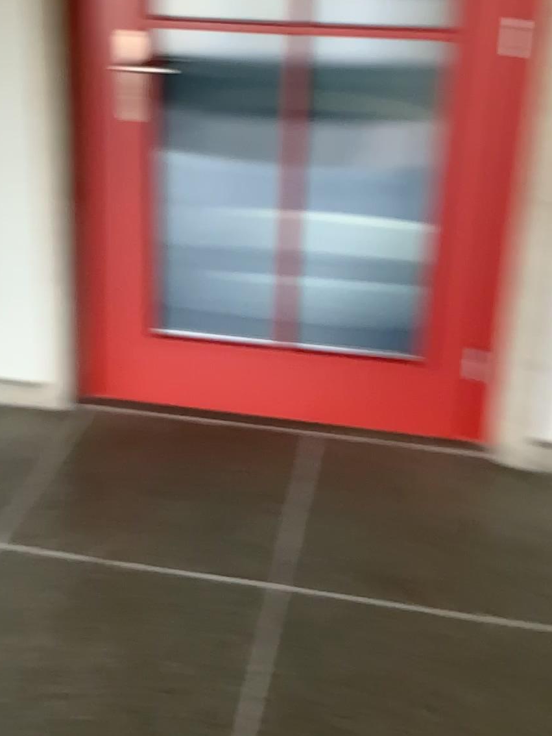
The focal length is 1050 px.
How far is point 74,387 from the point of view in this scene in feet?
10.0

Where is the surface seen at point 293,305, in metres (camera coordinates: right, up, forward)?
(0.06, 0.22, 3.69)

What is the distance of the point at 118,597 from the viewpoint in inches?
90.2

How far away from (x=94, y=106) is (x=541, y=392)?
4.60ft

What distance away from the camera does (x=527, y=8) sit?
2.45 meters

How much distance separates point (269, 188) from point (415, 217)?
0.55 meters

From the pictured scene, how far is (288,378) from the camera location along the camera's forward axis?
9.72ft

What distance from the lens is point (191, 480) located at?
2731 mm

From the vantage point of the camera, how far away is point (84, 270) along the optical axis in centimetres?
293

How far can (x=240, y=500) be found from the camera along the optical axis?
2659mm

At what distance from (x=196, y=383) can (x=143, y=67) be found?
90 centimetres

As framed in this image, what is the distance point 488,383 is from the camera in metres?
2.89

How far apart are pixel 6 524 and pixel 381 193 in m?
1.87

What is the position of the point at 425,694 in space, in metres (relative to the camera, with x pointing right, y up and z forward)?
(0.28, -0.62, 2.10)

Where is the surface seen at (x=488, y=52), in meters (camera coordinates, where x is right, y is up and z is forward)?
(0.52, 0.76, 2.51)

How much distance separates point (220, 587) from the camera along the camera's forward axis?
7.69ft
